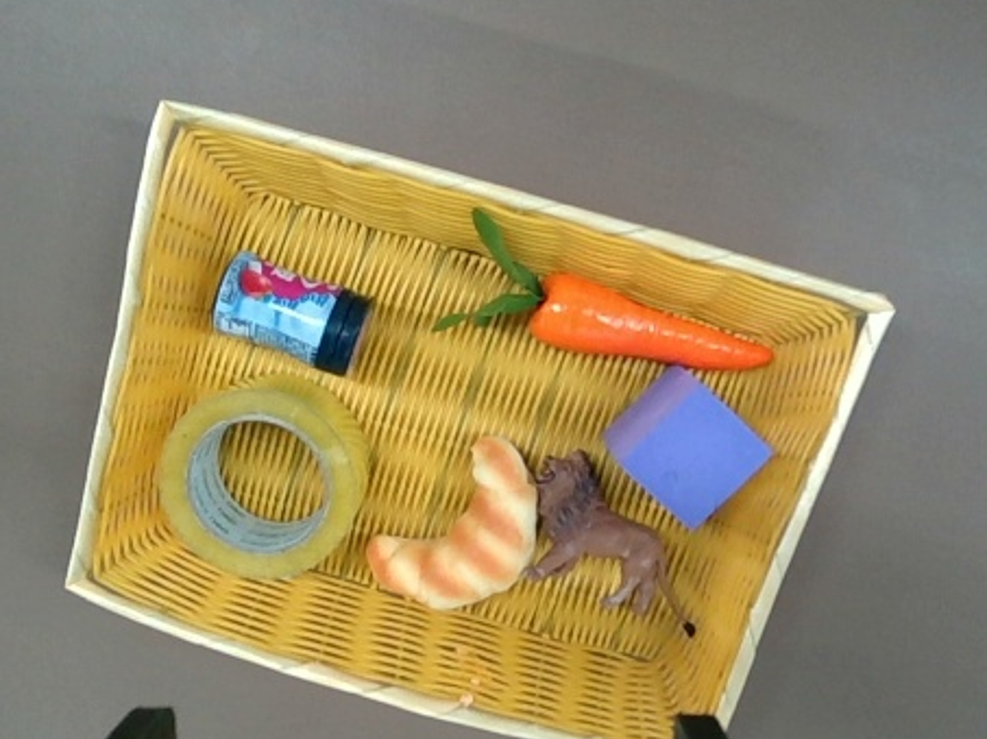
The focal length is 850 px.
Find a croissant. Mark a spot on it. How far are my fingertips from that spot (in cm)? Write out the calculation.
Where the fingertips would meet: at (433, 733), depth ≈ 16.4 cm
Croissant: at (467, 565), depth ≈ 49.4 cm
Ahead = object depth − fingertip depth = 49.4 − 16.4 = 33.0 cm
Right of the fingertips ≈ -0.2 cm
Down from the fingertips ≈ 2.2 cm
Distance = √(ahead² + right² + down²) = √(33.0² + (-0.2)² + 2.2²) = 33.1 cm
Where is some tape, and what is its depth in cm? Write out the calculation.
Pixel: (258, 548)
Opposite edges: (160, 476), (367, 476)
Size in pixels = 367 − 160 = 207 px
Actual size ≈ 11.4 cm
Depth = focal length × actual size / size in pixels = 850 × 11.4 / 207 = 46.8 cm
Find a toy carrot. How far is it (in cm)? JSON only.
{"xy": [582, 315], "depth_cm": 46.4}
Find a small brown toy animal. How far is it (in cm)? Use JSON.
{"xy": [582, 526], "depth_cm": 49.3}
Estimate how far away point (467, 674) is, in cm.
50.4
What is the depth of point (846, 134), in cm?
47.6
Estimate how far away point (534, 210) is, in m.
0.426
